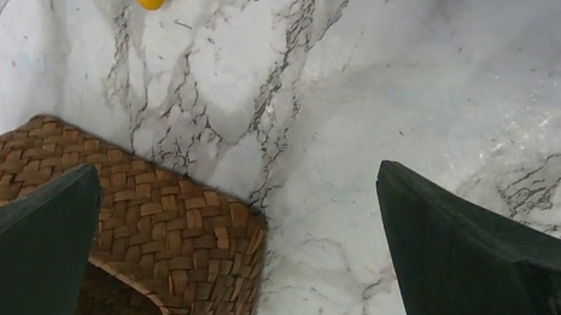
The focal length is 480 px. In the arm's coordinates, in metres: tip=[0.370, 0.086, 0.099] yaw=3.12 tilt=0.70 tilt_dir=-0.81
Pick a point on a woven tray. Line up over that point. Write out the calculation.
Woven tray: pixel (158, 286)
Where the gripper would land: (336, 91)
Offset right in the picture ~ -0.050 m
Offset up in the picture ~ -0.077 m
Picture right, in the arm's axes = (cos(yaw), sin(yaw)) = (cos(3.12), sin(3.12)) = (-1.000, 0.022)
Picture up, in the arm's axes = (-sin(yaw), cos(yaw)) = (-0.022, -1.000)
Move = offset right * picture right + offset up * picture up = -0.050 * (-1.000, 0.022) + (-0.077) * (-0.022, -1.000) = (0.052, 0.076) m
New position = tip + move = (0.370, 0.086) + (0.052, 0.076) = (0.422, 0.162) m
Distance to move = sqrt(0.052**2 + 0.076**2) = 0.092 m
Lined up already (within 0.02 m)? 0.092 >= 0.02, so no
